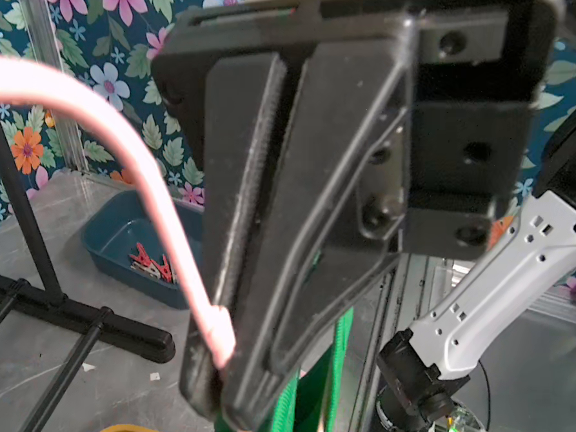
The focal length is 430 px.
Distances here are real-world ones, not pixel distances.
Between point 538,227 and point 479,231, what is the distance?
1.099 ft

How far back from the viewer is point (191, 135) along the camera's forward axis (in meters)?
0.128

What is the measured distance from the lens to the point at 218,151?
0.341 ft

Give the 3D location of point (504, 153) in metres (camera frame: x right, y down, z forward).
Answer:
(0.053, -0.014, 0.123)

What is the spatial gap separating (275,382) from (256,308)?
0.016 meters

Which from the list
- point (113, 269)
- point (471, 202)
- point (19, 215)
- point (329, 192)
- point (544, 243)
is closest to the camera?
point (329, 192)

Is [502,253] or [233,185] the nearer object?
[233,185]

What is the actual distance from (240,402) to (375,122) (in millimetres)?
62

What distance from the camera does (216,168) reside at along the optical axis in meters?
0.102

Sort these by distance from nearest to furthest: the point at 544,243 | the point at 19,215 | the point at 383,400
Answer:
the point at 544,243 → the point at 19,215 → the point at 383,400

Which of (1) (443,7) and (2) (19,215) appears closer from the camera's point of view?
(1) (443,7)

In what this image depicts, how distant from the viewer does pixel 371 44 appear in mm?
104

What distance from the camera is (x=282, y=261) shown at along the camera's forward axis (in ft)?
0.300

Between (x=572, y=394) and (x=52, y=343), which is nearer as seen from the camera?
(x=52, y=343)

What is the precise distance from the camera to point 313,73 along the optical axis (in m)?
0.103

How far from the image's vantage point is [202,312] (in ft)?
0.271

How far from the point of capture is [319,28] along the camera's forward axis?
11.0 centimetres

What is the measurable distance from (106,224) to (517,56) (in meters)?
0.762

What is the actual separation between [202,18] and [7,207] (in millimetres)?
859

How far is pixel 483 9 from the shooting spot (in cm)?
11.0

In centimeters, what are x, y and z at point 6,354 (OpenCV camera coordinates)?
(-43.1, 19.7, 58.2)

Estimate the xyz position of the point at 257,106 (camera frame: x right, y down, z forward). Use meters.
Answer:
(-0.008, -0.023, 0.105)

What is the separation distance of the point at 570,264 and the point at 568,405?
1.097 feet
